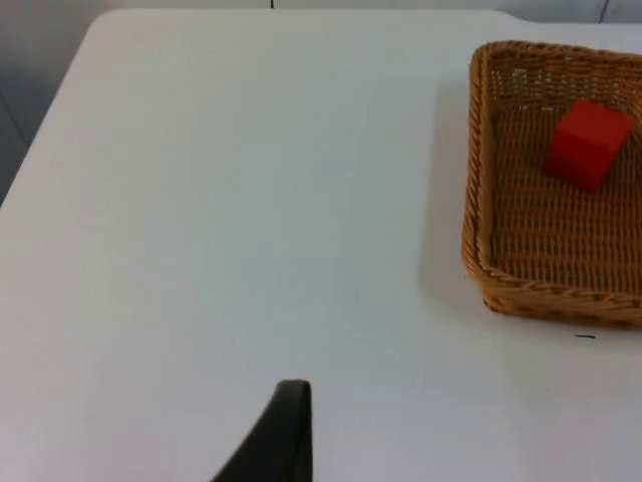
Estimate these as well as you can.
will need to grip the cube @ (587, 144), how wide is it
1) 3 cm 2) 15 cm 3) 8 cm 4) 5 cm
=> 4
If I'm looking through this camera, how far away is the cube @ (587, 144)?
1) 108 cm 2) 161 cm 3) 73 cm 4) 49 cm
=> 4
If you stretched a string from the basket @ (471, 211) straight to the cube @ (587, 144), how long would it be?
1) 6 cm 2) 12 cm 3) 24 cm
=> 2
